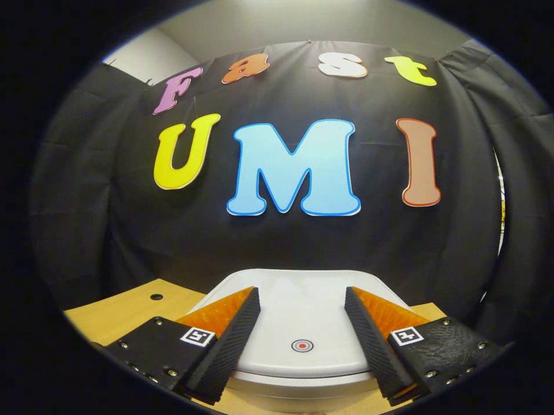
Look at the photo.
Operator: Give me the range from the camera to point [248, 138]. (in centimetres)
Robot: 48.3 cm
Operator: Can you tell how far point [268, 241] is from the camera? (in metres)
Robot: 0.467 m
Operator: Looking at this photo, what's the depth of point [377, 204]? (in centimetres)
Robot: 40.8 cm
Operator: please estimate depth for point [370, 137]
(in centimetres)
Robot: 40.9 cm
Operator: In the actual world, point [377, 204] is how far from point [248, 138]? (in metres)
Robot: 0.403 m
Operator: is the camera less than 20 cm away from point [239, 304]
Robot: Yes
